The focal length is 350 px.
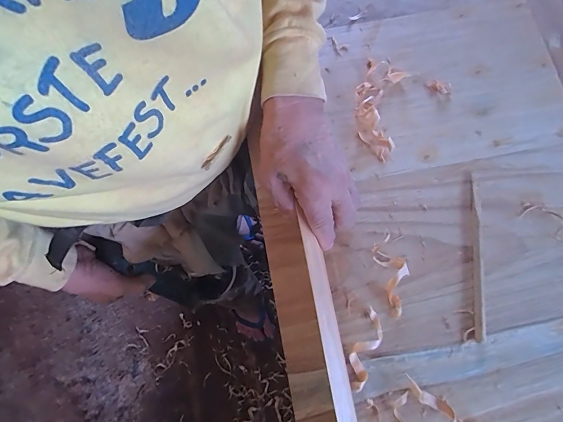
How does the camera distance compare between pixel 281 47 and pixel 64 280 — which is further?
pixel 64 280

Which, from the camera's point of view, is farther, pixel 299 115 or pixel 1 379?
pixel 1 379

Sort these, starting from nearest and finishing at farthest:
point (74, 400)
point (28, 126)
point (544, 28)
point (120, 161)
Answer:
point (28, 126) < point (120, 161) < point (544, 28) < point (74, 400)

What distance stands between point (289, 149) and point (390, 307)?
202 millimetres

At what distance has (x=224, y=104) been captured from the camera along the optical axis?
28.9 cm

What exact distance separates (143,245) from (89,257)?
0.093 meters

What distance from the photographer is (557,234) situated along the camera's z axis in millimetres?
389

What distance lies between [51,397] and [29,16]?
1.257 meters

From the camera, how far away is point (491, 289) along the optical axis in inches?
14.88

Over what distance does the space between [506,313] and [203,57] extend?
0.388m

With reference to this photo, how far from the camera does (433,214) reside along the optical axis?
0.400m

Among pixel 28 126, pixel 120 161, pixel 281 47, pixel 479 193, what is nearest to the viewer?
pixel 28 126

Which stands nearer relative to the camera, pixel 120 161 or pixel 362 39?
pixel 120 161

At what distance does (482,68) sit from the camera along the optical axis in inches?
17.32

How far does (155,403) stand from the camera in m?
1.138

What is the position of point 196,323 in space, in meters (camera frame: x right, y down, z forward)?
(-0.284, 0.379, 1.190)

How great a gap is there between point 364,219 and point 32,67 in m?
0.326

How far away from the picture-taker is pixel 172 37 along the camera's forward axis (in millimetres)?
187

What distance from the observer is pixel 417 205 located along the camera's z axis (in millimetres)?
405

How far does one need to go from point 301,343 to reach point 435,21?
17.36 inches

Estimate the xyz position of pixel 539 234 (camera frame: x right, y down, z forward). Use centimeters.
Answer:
(29.4, 2.6, 39.3)

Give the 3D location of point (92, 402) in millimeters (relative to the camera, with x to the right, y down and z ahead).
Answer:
(-570, 579, 1076)

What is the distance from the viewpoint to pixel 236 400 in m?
1.147
